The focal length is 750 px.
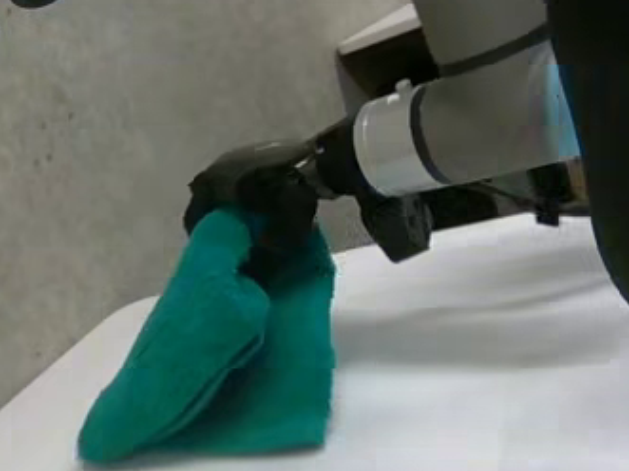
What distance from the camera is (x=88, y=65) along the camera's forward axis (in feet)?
3.22

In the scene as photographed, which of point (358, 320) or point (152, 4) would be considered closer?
point (358, 320)

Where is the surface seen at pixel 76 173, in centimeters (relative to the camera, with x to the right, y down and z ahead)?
(-30.2, -7.9, 92.6)

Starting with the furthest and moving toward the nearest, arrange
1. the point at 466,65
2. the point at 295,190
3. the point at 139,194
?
the point at 139,194
the point at 295,190
the point at 466,65

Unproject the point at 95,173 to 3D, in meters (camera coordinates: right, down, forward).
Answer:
(-0.285, -0.081, 0.955)

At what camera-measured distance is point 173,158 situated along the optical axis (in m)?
1.11

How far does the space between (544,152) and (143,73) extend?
0.79m

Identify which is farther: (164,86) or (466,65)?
(164,86)

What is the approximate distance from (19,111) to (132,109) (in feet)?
0.68

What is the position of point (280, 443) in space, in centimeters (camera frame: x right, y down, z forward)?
(-2.3, 13.5, 48.7)

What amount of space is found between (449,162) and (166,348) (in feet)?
0.74

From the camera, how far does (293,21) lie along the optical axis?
157.1cm

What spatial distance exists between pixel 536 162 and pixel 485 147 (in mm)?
30

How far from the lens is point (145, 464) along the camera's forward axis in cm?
53.1

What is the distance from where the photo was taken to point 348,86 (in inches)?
69.78

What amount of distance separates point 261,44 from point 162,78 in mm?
354

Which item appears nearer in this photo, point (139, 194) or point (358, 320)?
point (358, 320)

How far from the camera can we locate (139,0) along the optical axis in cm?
110.8

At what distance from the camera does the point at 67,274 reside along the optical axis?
0.88 m

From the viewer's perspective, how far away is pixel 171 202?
3.564 ft

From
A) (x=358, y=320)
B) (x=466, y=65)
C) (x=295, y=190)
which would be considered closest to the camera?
(x=466, y=65)

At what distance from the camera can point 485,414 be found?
0.45 m
